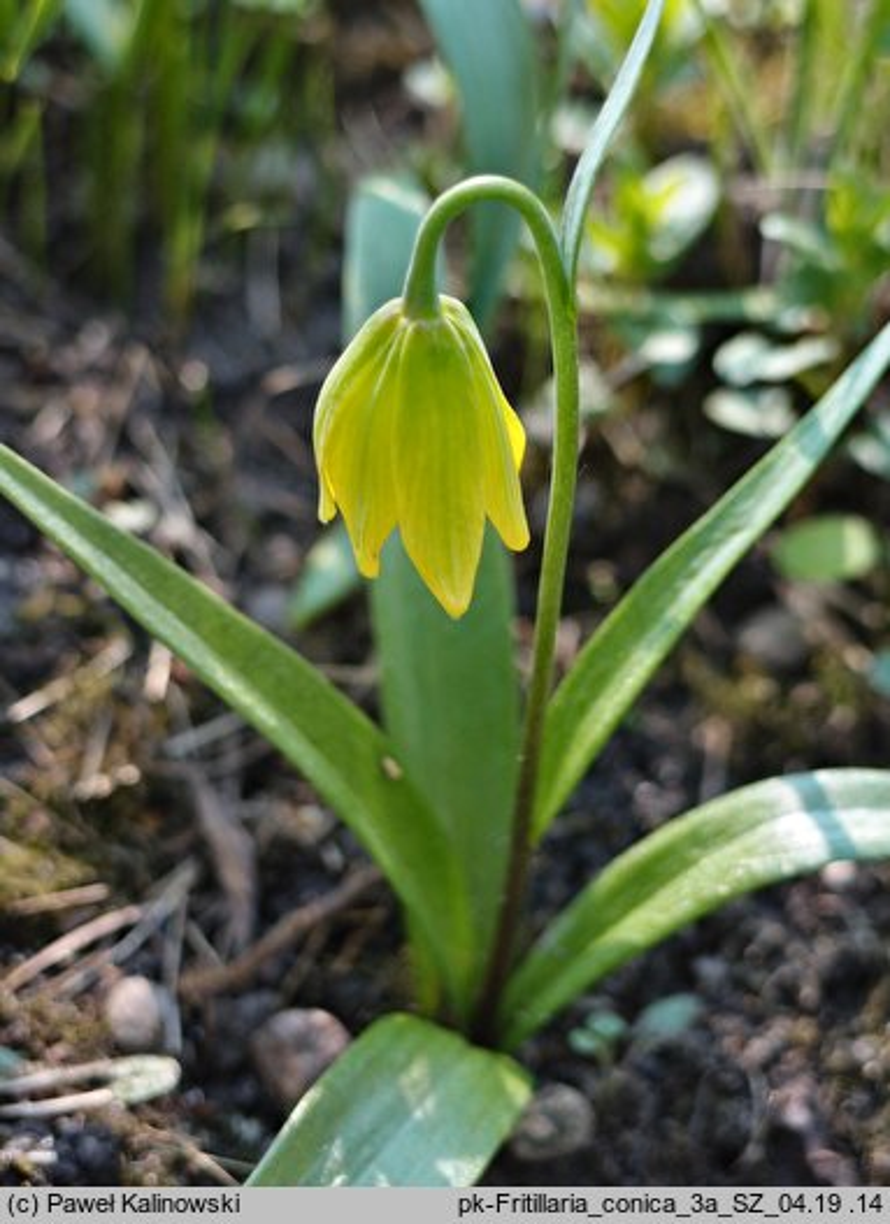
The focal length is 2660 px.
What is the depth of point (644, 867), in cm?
25.8
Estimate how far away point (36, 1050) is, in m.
0.265
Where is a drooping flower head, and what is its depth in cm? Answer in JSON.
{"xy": [421, 447], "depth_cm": 22.6}
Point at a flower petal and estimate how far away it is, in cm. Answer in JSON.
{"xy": [438, 465], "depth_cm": 22.7}
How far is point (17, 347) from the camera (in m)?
0.353
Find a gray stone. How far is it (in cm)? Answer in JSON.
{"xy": [135, 1013], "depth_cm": 27.0}
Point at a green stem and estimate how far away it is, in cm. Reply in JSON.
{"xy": [551, 537], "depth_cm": 23.6}
